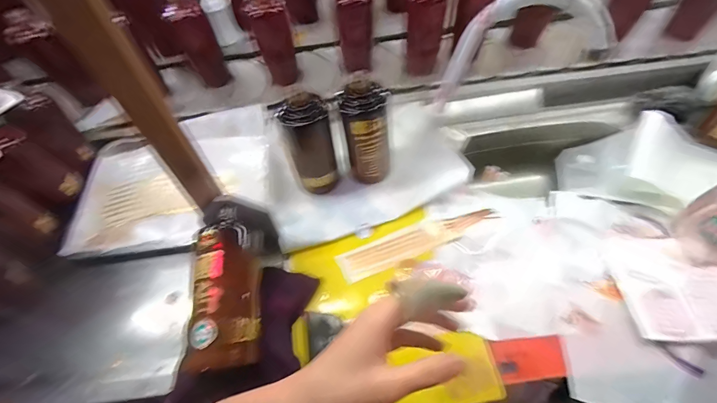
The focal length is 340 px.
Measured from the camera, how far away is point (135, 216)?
60.0 centimetres

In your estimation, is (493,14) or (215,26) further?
(215,26)

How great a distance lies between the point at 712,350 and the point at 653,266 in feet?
0.36

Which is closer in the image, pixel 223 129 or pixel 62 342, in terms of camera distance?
pixel 62 342

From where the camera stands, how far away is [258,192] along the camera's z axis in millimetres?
632

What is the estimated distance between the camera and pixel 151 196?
60.6cm

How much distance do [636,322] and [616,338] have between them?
38 mm

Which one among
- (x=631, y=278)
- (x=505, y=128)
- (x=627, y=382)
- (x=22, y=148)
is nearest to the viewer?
(x=627, y=382)

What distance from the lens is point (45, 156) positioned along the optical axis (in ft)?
1.84

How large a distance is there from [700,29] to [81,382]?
4.268 feet

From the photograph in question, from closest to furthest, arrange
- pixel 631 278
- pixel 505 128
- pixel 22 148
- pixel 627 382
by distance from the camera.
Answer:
pixel 627 382 → pixel 631 278 → pixel 22 148 → pixel 505 128

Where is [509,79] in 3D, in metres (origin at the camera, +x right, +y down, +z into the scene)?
(0.314, -0.252, 0.698)

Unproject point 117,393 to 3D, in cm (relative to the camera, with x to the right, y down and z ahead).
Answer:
(-30.7, 24.4, 42.9)

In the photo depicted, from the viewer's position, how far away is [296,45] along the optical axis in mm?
776

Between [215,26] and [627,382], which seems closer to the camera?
[627,382]

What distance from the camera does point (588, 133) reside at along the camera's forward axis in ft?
2.21

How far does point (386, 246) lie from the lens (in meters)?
0.52

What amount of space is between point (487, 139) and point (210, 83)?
24.96 inches

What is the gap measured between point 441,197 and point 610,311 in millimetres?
273

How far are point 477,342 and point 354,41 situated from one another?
2.008 ft

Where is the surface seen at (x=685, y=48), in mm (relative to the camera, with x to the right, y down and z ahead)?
(732, -343, 755)

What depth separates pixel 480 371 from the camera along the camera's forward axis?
1.308 feet

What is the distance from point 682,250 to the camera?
477 mm
